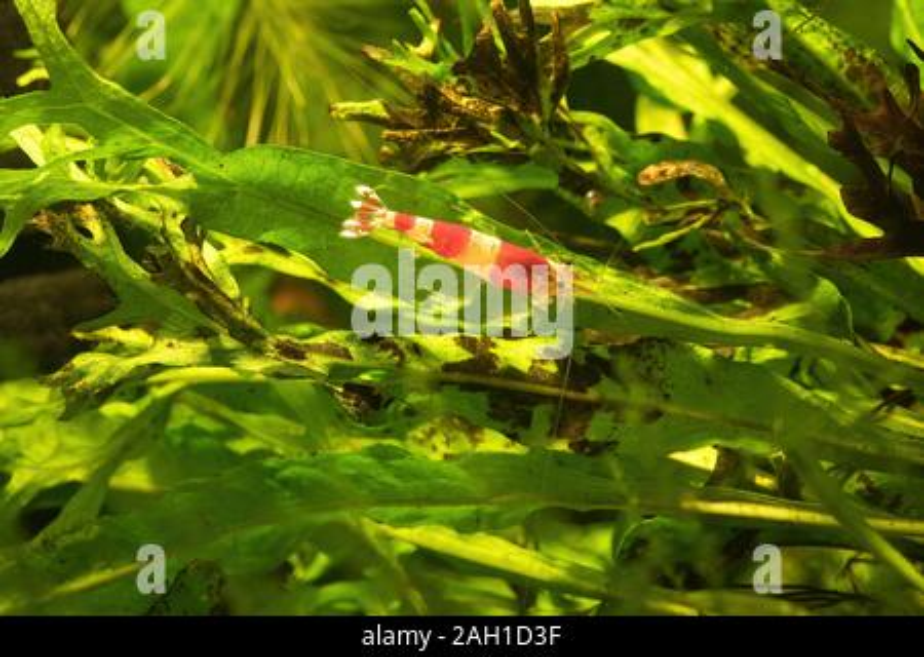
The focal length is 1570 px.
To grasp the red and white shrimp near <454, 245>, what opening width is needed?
I'd put it at 0.4 centimeters.
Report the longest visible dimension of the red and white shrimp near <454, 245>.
Estimated 2.1 centimeters.
